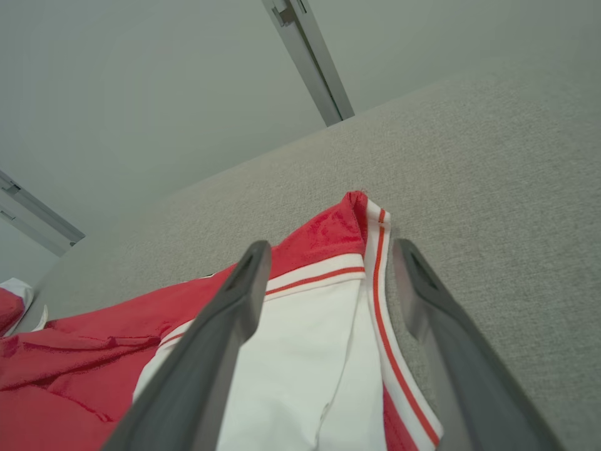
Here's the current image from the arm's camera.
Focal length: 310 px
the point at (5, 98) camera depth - 79 centimeters.
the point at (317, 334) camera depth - 19 centimeters.
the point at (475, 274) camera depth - 17 centimeters.
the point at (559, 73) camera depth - 26 centimeters.
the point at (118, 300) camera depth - 36 centimeters.
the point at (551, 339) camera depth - 14 centimeters.
